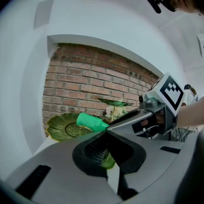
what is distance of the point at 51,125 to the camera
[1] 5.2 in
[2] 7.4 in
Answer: 1
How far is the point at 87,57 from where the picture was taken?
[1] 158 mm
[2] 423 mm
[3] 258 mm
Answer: 2
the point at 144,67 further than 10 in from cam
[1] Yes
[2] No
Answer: 1
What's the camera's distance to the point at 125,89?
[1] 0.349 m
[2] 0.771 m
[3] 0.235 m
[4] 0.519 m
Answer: 4
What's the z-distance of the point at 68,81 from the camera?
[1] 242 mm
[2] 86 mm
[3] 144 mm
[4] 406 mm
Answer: 4
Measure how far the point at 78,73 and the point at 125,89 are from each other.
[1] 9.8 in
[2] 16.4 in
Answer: 2
